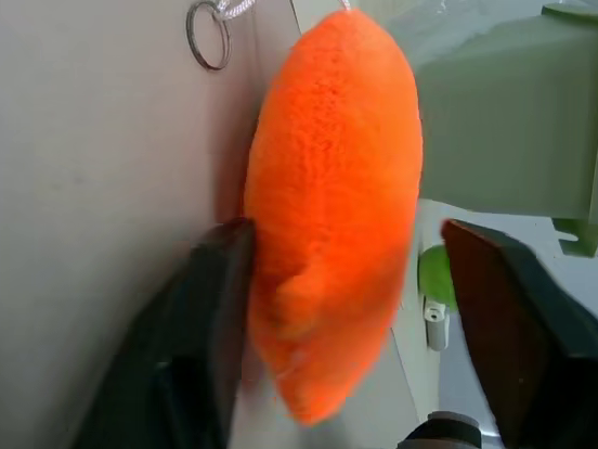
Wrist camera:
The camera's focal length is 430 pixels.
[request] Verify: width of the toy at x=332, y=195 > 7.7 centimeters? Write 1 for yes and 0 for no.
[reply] 0
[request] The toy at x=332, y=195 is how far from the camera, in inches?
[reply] 3.6 inches
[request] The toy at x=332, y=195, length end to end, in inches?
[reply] 4.0 inches
